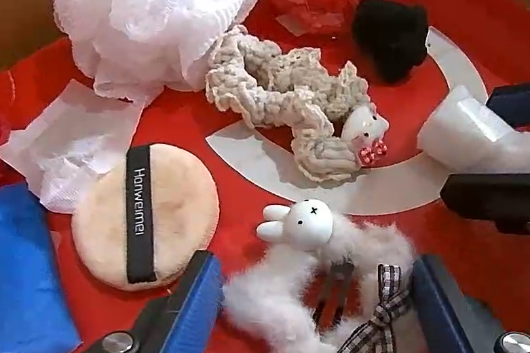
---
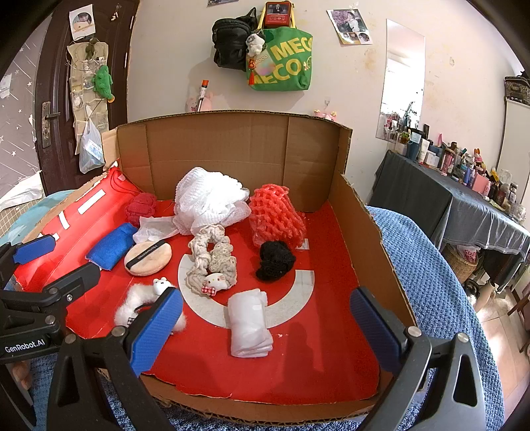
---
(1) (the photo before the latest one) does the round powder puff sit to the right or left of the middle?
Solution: left
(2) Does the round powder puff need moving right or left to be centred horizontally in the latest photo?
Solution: right
